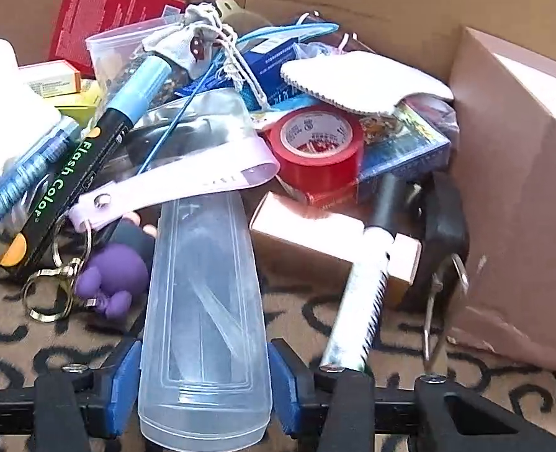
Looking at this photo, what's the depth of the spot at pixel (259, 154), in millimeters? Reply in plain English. Along the camera's viewing axis, the spot at pixel (259, 154) is 223 millimeters out.
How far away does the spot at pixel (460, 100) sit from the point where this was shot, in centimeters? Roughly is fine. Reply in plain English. The z-distance from the camera to the spot at pixel (460, 100) is 32 centimeters.
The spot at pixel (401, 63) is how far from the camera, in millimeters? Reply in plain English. From the lens, the spot at pixel (401, 63) is about 402 millimeters away.
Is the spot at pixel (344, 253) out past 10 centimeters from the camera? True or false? True.
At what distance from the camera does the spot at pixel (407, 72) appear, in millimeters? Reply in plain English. From where the picture was taken, the spot at pixel (407, 72) is about 343 millimeters away.
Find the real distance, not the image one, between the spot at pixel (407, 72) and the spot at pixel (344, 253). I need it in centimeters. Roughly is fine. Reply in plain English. Straight-line distance, the spot at pixel (407, 72) to the spot at pixel (344, 253): 20 centimeters.
